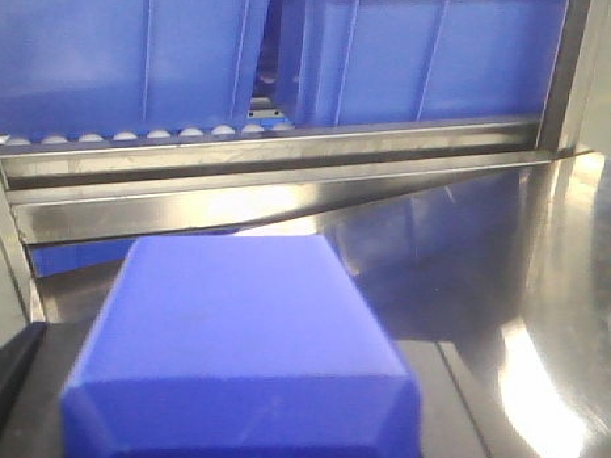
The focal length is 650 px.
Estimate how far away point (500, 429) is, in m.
0.088
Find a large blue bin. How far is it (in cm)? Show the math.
Location: (240, 402)
Edge pixels: (63, 409), (418, 409)
Size in pixels = 418 − 63 = 355 px
Real size ≈ 4.1 cm
Depth = focal length × real size / size in pixels = 650 × 4.1 / 355 = 7.5 cm
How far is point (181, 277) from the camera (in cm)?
11.0
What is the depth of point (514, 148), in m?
0.719
